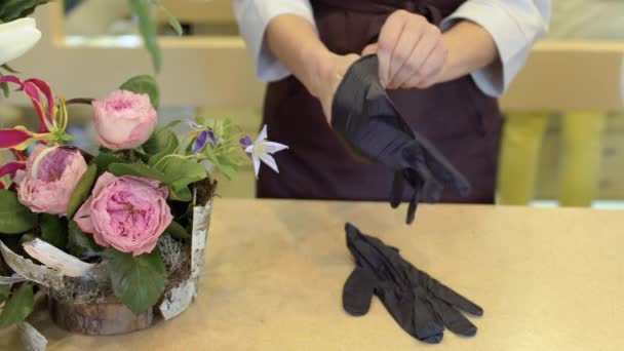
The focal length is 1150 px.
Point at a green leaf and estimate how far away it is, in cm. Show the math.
Location: (138, 278)
Endpoints: (113, 248), (154, 304)
Apparent size = sqrt((154 - 113)^2 + (304 - 248)^2) = 69 px
Physical size: about 6.7 cm
Depth = focal length * physical size / apparent size = 1150 * 6.7 / 69 = 111.7 cm
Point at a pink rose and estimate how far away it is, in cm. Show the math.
Location: (125, 212)
Endpoints: (76, 212), (172, 217)
Apparent size = sqrt((172 - 76)^2 + (217 - 212)^2) = 96 px
Physical size: about 9.2 cm
Depth = focal length * physical size / apparent size = 1150 * 9.2 / 96 = 110.2 cm
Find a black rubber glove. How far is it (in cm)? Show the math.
Location: (389, 139)
Endpoints: (342, 81), (438, 198)
Apparent size = sqrt((438 - 342)^2 + (198 - 81)^2) = 151 px
Physical size: about 16.7 cm
Depth = focal length * physical size / apparent size = 1150 * 16.7 / 151 = 127.2 cm
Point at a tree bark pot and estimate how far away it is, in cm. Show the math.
Location: (99, 317)
Endpoints: (50, 314), (155, 321)
Apparent size = sqrt((155 - 50)^2 + (321 - 314)^2) = 105 px
Physical size: about 10.8 cm
Depth = focal length * physical size / apparent size = 1150 * 10.8 / 105 = 118.3 cm
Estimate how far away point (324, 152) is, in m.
1.699
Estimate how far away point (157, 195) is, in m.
1.114
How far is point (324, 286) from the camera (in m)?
1.286
